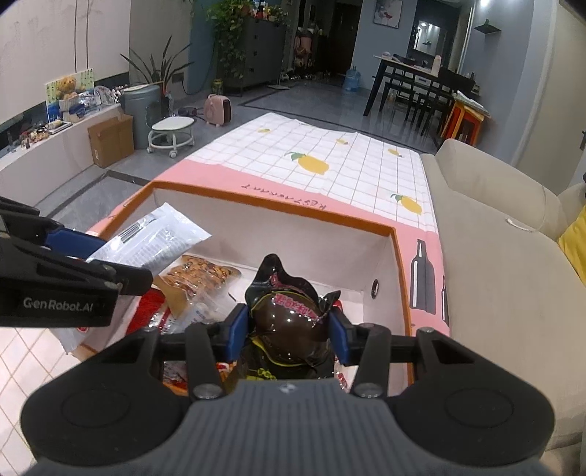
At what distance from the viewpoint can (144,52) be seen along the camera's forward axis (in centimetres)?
150.0

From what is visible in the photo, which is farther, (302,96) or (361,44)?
(361,44)

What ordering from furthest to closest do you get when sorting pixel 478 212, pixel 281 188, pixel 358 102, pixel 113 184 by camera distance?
pixel 358 102
pixel 113 184
pixel 478 212
pixel 281 188

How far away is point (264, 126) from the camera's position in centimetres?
80.1

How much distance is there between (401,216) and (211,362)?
522mm

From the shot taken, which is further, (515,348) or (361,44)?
(361,44)

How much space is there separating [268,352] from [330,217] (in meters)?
0.191

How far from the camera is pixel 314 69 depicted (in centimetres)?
456.0

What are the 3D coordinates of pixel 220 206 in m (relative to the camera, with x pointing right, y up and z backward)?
(-0.079, 0.047, -0.306)

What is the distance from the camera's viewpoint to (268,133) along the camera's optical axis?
0.758 m

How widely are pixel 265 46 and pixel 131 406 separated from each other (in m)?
3.609

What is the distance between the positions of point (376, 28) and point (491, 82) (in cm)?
258.1

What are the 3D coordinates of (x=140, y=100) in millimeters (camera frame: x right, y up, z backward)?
(-884, 877, -1287)

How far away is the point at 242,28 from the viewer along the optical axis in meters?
2.135

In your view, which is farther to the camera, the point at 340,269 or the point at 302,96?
the point at 302,96

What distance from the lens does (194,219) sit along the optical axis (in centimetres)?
32.5

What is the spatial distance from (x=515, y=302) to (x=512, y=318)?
0.158 ft

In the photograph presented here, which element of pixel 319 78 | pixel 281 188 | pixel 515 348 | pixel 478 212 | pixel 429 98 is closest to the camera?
pixel 515 348

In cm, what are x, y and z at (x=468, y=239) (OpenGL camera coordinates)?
(39.4, 1.7, -51.1)

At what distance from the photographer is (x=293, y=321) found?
0.416 feet

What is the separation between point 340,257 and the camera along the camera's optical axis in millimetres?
324

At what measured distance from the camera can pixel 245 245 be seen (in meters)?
0.340

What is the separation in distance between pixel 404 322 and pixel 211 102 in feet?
6.746
